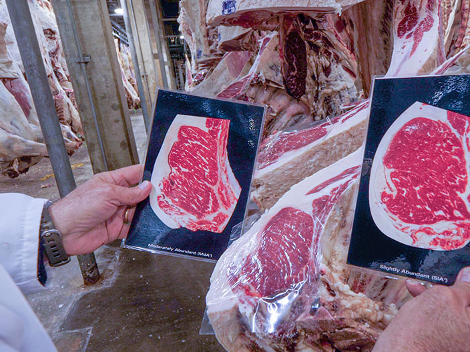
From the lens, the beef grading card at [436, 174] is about 0.44m away.
